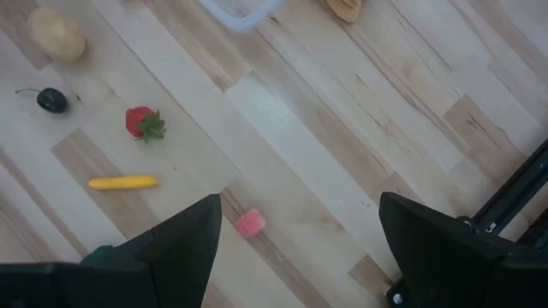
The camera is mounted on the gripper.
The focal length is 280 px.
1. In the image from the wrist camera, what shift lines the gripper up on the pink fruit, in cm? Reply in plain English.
For a straight-on approach to the pink fruit, shift the end effector 3.5 cm to the left and 10.6 cm down.
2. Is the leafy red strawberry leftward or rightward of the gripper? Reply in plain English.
To reach the leafy red strawberry, the hand has to go left.
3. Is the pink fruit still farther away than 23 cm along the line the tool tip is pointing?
No
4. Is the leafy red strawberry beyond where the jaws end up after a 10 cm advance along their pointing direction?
Yes
